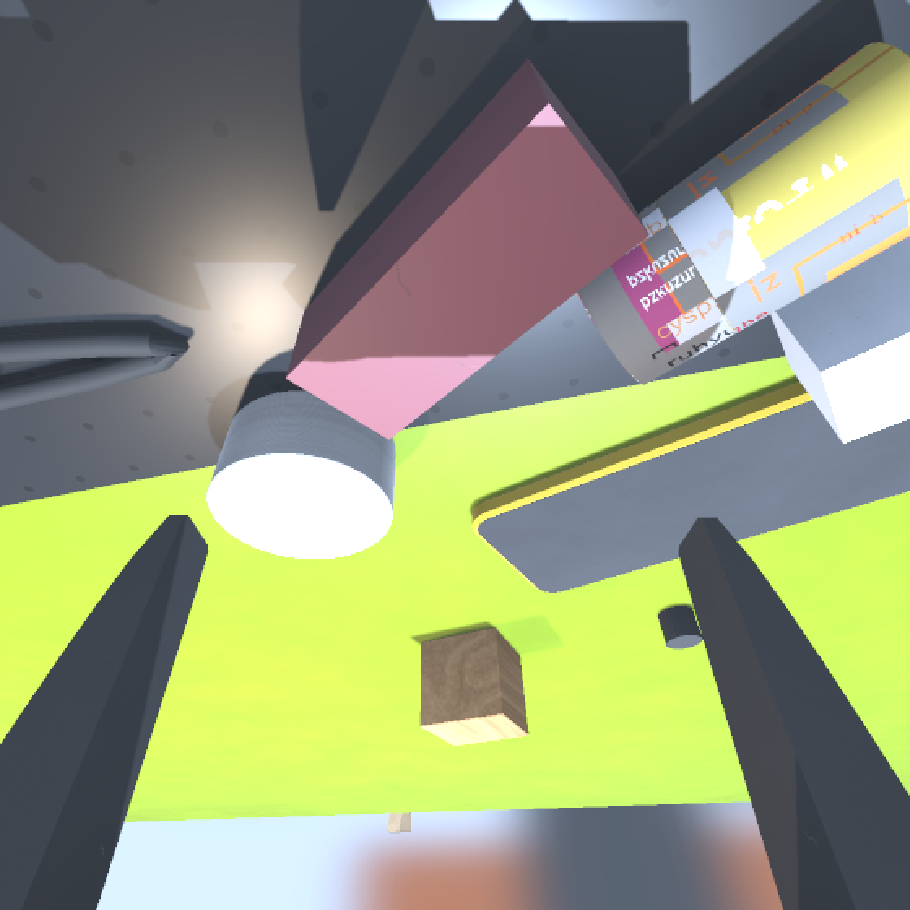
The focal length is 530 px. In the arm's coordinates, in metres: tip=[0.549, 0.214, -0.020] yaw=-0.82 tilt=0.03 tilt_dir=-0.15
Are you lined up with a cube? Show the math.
Cube: at (855, 343)
Going straight down, the gripper lands at: (441, 344)
Gap right in the image ≈ 0.090 m
Gap up in the image ≈ 0.020 m
Image right, in the arm's axes = (cos(yaw), sin(yaw)) = (cos(-0.82), sin(-0.82)) = (0.682, -0.731)
Image up, in the arm's axes = (-sin(yaw), cos(yaw)) = (0.731, 0.682)
Move = gap right × image right + gap up × image up = 0.090 × (0.682, -0.731) + 0.020 × (0.731, 0.682) = (0.076, -0.052) m
Target = tip + move = (0.549, 0.214) + (0.076, -0.052) = (0.625, 0.162) m
Distance to move = √(0.076² + (-0.052)²) = 0.092 m
Lined up (within 0.02 m)? 0.092 ≥ 0.02, so no
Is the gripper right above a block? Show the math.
Block: at (467, 260)
Going straight down, the gripper lands at: (441, 344)
Gap right in the image ≈ 0.004 m
Gap up in the image ≈ 0.039 m
Image right, in the arm's axes = (cos(yaw), sin(yaw)) = (cos(-0.82), sin(-0.82)) = (0.682, -0.731)
Image up, in the arm's axes = (-sin(yaw), cos(yaw)) = (0.731, 0.682)
Move = gap right × image right + gap up × image up = 0.004 × (0.682, -0.731) + 0.039 × (0.731, 0.682) = (0.031, 0.024) m
Target = tip + move = (0.549, 0.214) + (0.031, 0.024) = (0.580, 0.238) m
Distance to move = √(0.031² + 0.024²) = 0.039 m
Lined up (within 0.02 m)? 0.039 ≥ 0.02, so no
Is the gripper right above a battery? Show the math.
Battery: at (766, 218)
Going straight down, the gripper lands at: (441, 344)
Gap right in the image ≈ 0.056 m
Gap up in the image ≈ 0.049 m
Image right, in the arm's axes = (cos(yaw), sin(yaw)) = (cos(-0.82), sin(-0.82)) = (0.682, -0.731)
Image up, in the arm's axes = (-sin(yaw), cos(yaw)) = (0.731, 0.682)
Move = gap right × image right + gap up × image up = 0.056 × (0.682, -0.731) + 0.049 × (0.731, 0.682) = (0.074, -0.008) m
Target = tip + move = (0.549, 0.214) + (0.074, -0.008) = (0.623, 0.206) m
Distance to move = √(0.074² + (-0.008)²) = 0.074 m
Lined up (within 0.02 m)? 0.074 ≥ 0.02, so no
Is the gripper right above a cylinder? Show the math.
Cylinder: at (303, 478)
Going straight down, the gripper lands at: (441, 344)
Gap right in the image ≈ -0.039 m
Gap up in the image ≈ -0.028 m
Image right, in the arm's axes = (cos(yaw), sin(yaw)) = (cos(-0.82), sin(-0.82)) = (0.682, -0.731)
Image up, in the arm's axes = (-sin(yaw), cos(yaw)) = (0.731, 0.682)
Move = gap right × image right + gap up × image up = -0.039 × (0.682, -0.731) + (-0.028) × (0.731, 0.682) = (-0.047, 0.009) m
Target = tip + move = (0.549, 0.214) + (-0.047, 0.009) = (0.502, 0.223) m
Distance to move = √((-0.047)² + 0.009²) = 0.048 m
Lined up (within 0.02 m)? 0.048 ≥ 0.02, so no
